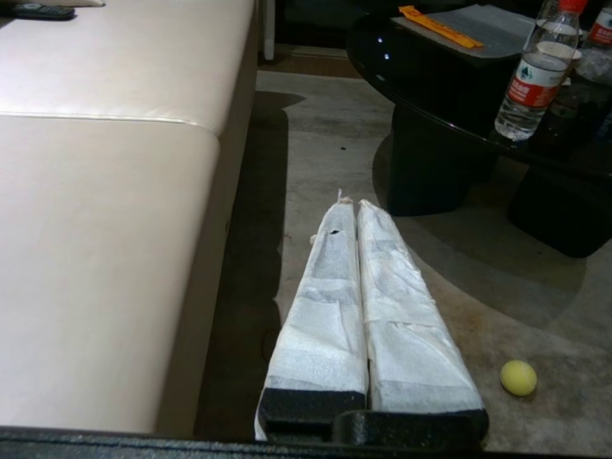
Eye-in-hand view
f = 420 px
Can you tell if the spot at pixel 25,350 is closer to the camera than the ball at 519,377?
yep
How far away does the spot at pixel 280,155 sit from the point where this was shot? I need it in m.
Maybe 1.364 metres.
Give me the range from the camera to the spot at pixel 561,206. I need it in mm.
Approximately 1062 millimetres.
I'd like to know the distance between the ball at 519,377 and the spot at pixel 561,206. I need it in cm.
Best guess: 51.7 centimetres.
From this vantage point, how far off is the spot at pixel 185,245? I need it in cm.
Roughly 45.7 centimetres from the viewpoint.
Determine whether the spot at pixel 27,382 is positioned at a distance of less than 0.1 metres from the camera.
nope
